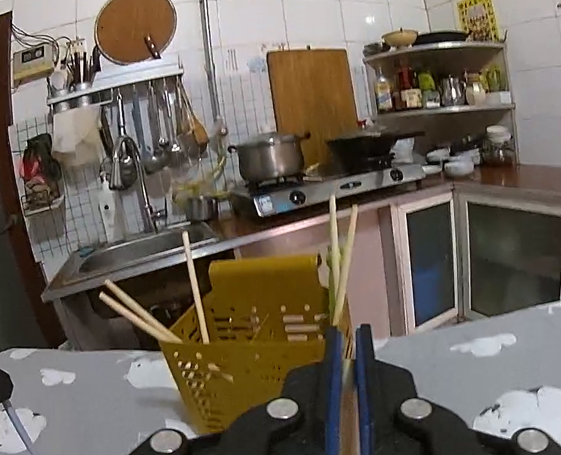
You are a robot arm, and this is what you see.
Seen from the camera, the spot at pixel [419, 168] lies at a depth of one hundred forty-three centimetres.
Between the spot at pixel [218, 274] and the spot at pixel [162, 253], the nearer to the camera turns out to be the spot at pixel [218, 274].
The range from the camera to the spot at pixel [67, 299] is one hundred one centimetres.
